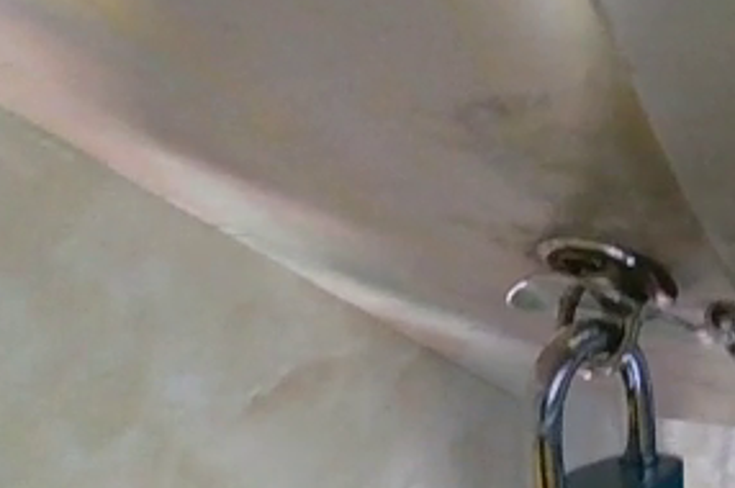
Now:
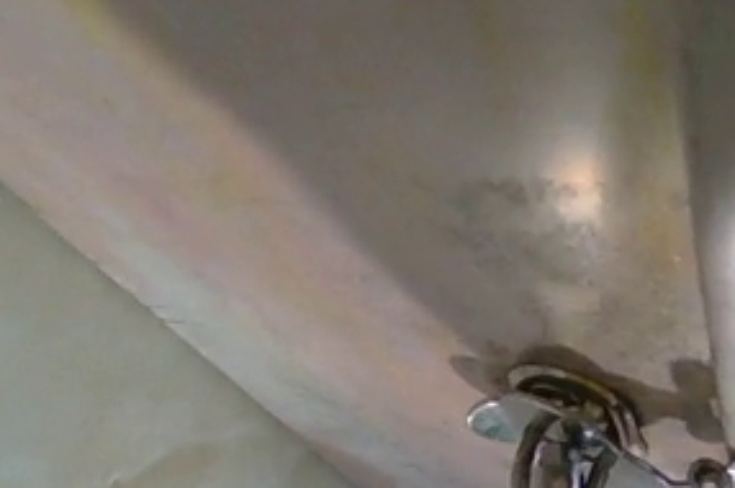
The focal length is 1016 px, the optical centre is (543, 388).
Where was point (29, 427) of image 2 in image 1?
[186, 350]
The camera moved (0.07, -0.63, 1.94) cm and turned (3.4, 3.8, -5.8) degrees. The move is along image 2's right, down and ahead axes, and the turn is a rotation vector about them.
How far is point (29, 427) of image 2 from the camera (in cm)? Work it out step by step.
Same point in image 1: (186, 350)
Lens distortion: small
Without the rotation = (186, 350) rotated by (-3.4, -3.8, 5.8) degrees = (112, 370)
Shift in x = 112 - 29 = 83 px
Pixels from centre = 112 - 543 = -431 px
Depth = (focal length * move right - pixels from centre * move ahead) / shift = (1016 * 0.07 - (-431) * 1.94) / 83 = (71.12 - (-836.14)) / 83 = 907.26 / 83 = 10.9 cm
